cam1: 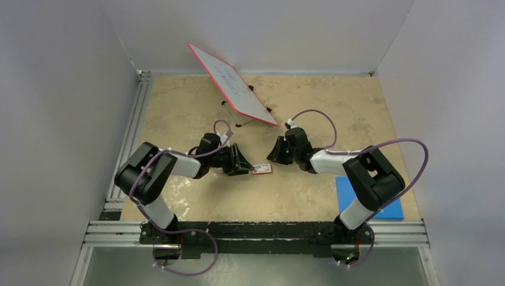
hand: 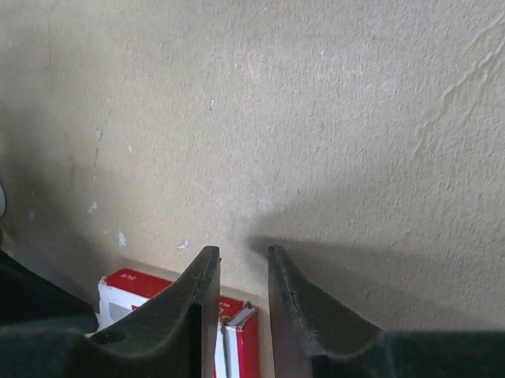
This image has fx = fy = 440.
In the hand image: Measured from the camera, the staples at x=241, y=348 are fifteen centimetres away.
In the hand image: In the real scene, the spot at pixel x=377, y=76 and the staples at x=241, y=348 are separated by ten centimetres, point to point.
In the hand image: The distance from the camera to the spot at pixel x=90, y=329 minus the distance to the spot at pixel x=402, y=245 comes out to eight centimetres.
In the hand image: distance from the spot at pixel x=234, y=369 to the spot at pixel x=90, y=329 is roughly nine centimetres
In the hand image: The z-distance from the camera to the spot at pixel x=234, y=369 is fifteen centimetres.
